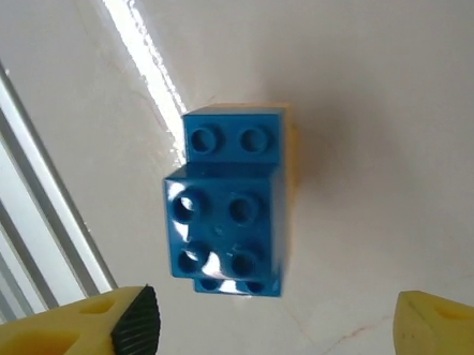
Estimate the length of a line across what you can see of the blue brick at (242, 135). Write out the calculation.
True span ≈ 3.1 cm
Endpoints: (185, 134), (283, 136)
Span in the image = sqrt((283 - 185)^2 + (136 - 134)^2) = 98 px
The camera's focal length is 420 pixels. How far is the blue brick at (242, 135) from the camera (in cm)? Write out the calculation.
Depth = focal length * true span / span in the image = 420 * 3.1 / 98 = 13.3 cm
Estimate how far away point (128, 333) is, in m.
0.08
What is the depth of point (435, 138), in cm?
20.0
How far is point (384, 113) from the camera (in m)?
0.20
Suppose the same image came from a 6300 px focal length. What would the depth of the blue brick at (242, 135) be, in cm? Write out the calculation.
Depth = focal length * true span / span in the image = 6300 * 3.1 / 98 = 199.3 cm
